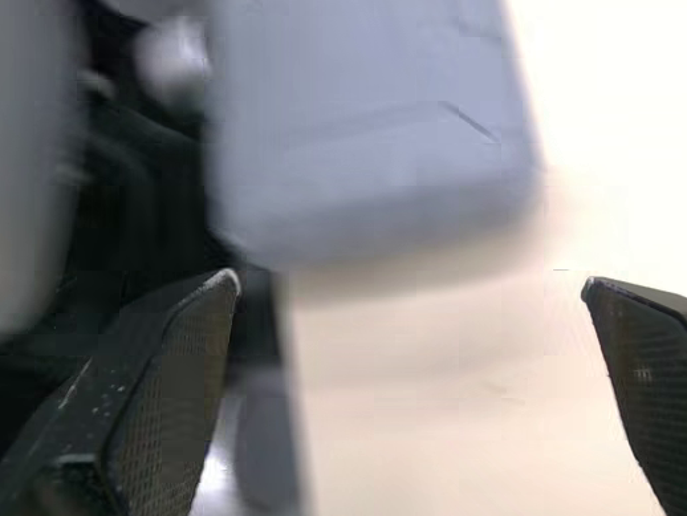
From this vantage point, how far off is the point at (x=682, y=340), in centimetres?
~6.8cm
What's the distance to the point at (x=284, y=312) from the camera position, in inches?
~8.3in
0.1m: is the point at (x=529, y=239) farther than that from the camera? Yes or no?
yes
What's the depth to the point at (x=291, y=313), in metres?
~0.210m
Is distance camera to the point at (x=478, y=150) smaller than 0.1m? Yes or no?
no
